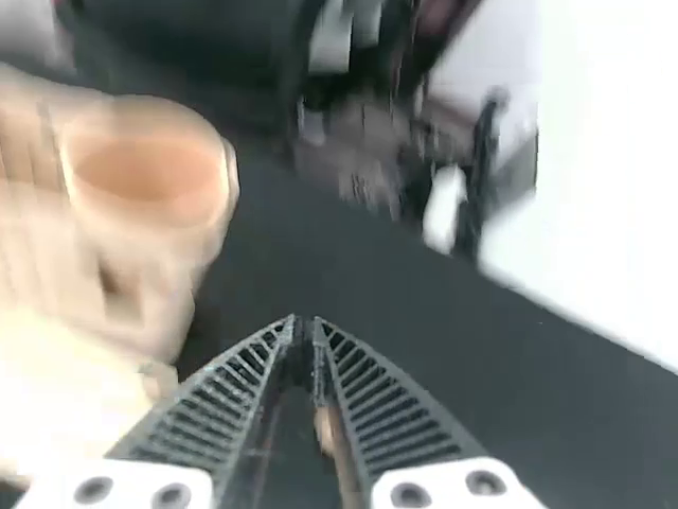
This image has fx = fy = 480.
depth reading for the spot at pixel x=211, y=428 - 90 millimeters.
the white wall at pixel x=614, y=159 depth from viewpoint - 1008 millimeters.
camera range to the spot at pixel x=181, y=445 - 85 millimeters.
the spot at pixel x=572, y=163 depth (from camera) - 1100 millimeters.
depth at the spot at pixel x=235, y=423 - 91 millimeters.
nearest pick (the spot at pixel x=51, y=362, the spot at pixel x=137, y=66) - The spot at pixel x=51, y=362.
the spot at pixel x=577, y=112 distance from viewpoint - 1144 millimeters.
